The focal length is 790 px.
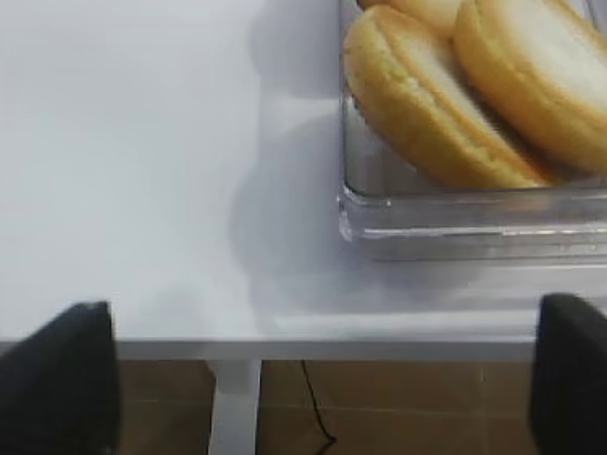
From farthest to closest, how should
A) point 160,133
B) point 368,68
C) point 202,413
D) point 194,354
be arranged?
1. point 202,413
2. point 160,133
3. point 194,354
4. point 368,68

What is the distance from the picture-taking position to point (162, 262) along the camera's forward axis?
31.5 cm

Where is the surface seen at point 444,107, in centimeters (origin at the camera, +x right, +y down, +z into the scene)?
(4.5, -3.8, 24.9)

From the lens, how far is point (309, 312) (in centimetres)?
29.7

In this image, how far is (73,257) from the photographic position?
32.1 centimetres

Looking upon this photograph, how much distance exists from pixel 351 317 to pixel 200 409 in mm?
885

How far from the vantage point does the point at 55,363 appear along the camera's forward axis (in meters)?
0.099

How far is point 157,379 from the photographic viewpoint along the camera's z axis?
3.813 feet

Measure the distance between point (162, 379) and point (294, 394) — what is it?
0.195m

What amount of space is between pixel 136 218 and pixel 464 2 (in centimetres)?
15.5

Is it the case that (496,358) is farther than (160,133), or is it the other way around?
(160,133)

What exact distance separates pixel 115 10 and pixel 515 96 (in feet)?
0.747

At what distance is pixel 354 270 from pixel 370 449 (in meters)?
0.829

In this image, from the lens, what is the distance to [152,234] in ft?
1.058

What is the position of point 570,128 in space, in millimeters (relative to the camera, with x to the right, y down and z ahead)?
(87, -32, 257)

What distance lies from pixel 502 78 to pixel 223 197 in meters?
0.126

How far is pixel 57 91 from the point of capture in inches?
14.70

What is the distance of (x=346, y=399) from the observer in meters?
1.118

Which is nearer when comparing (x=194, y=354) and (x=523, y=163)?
(x=523, y=163)

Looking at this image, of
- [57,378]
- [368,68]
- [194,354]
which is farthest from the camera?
[194,354]

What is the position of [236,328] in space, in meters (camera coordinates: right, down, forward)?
(-0.025, 0.038, 0.297)

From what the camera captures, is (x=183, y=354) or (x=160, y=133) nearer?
(x=183, y=354)

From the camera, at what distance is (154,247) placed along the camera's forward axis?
319mm
